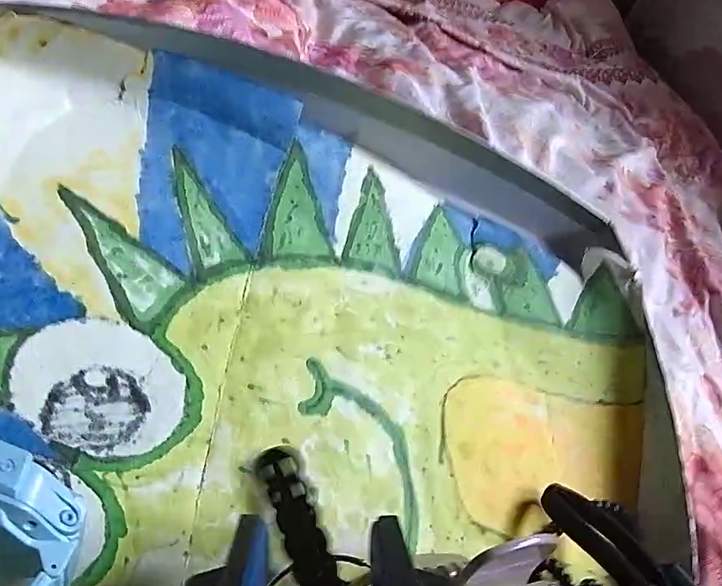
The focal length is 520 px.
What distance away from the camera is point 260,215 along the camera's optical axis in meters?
0.195

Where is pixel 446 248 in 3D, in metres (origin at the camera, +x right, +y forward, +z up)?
(0.039, 0.236, 0.021)

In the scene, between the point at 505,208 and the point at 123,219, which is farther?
the point at 505,208

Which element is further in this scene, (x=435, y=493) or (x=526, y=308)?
(x=526, y=308)

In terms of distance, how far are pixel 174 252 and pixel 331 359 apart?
0.216ft

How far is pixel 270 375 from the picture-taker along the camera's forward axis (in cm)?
16.2

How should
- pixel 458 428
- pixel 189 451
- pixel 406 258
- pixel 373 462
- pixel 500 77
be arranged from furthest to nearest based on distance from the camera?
pixel 500 77, pixel 406 258, pixel 458 428, pixel 373 462, pixel 189 451

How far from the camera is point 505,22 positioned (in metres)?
1.094

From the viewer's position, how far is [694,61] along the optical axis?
1180mm

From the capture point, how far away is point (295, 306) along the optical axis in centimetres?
18.1

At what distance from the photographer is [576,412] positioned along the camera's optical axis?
0.715ft

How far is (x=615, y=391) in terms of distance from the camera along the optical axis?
0.753ft

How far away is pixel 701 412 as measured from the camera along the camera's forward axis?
29.6 cm

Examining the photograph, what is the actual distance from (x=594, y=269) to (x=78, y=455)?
0.250 metres

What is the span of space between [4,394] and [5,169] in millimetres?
90

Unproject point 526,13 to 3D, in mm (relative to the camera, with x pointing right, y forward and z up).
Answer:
(432, 1163, 744)

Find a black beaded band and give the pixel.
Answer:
(302,537)

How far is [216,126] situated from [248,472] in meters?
0.141
